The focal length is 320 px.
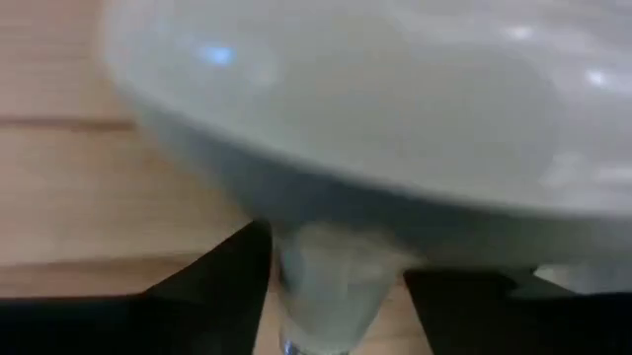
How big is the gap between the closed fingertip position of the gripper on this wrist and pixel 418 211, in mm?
32

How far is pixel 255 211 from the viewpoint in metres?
0.12

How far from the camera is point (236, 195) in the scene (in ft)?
0.40

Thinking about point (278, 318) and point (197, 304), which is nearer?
point (197, 304)

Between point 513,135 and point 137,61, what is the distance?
0.476 ft

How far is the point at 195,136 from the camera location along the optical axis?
11.3 centimetres

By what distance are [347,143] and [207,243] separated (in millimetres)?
66

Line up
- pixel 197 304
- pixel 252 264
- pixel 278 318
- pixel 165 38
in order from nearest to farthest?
1. pixel 197 304
2. pixel 252 264
3. pixel 165 38
4. pixel 278 318

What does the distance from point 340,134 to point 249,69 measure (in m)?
0.04

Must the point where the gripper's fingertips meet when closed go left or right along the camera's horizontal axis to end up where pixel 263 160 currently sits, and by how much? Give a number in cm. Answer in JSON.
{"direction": "left", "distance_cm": 2.9}

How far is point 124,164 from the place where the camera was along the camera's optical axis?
0.11m

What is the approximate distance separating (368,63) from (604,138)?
112 millimetres

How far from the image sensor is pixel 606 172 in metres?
0.14

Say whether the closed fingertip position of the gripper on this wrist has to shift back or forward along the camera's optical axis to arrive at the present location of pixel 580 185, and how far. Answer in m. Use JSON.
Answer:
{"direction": "forward", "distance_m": 0.028}

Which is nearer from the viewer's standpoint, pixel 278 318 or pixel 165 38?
pixel 165 38

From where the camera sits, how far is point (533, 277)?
0.06 metres

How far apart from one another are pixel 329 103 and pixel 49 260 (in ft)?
0.38

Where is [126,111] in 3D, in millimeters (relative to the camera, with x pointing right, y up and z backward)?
(-64, 23, -108)

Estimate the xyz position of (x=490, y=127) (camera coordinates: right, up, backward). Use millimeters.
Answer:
(71, 20, -128)

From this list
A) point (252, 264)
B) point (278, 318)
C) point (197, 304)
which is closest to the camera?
point (197, 304)

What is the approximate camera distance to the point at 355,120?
11.8 centimetres

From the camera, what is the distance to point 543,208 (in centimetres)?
13.4

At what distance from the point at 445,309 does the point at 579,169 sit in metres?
0.11

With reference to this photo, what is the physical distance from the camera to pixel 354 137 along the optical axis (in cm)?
11.8

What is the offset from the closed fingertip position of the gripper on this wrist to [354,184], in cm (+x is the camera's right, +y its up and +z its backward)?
(0.4, 1.6, -0.8)

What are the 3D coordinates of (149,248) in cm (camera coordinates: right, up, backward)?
(-6.2, -2.6, -11.9)

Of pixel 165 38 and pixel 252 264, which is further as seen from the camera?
pixel 165 38
